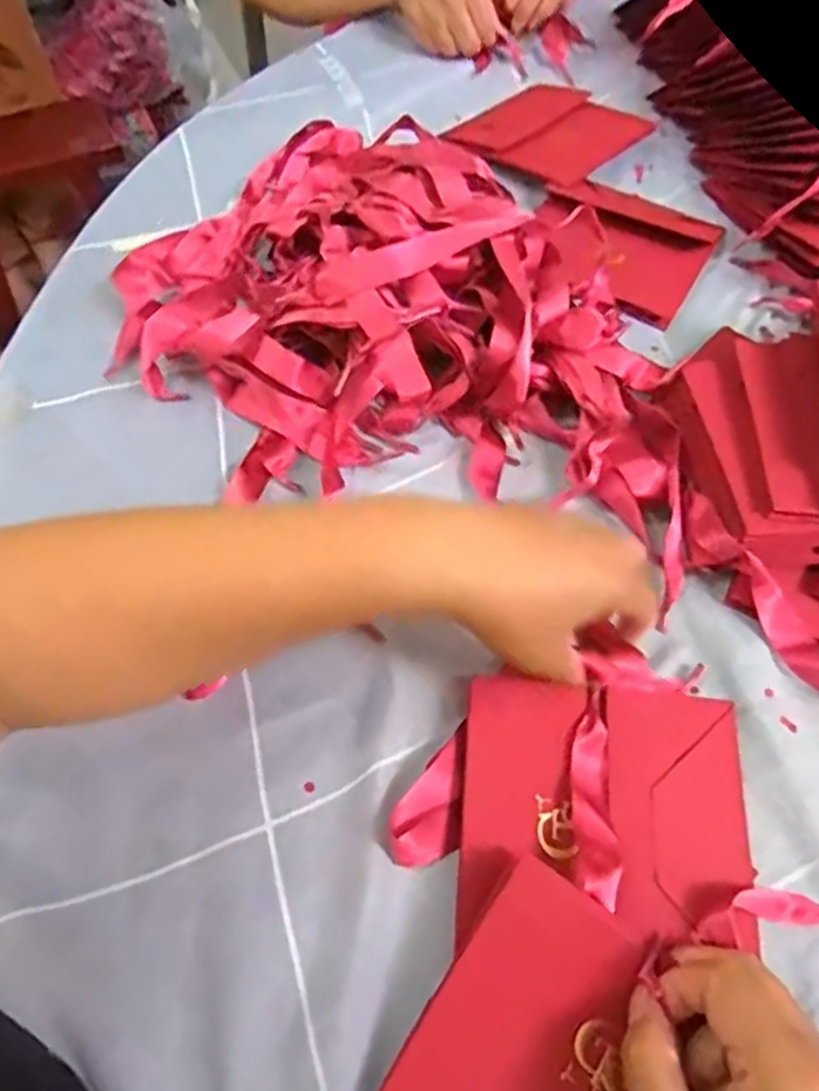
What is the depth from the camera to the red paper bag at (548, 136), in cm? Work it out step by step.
Edges: (444, 136), (654, 126)
Actual span across the line of sight ≈ 18.4 cm
Span in pixels = √((654 − 444)² + (136 − 126)²) = 210 px
Focal length ≈ 730 px
Distance = focal length × actual span ÷ span in pixels = 730 × 18.4 ÷ 210 = 64.0 cm
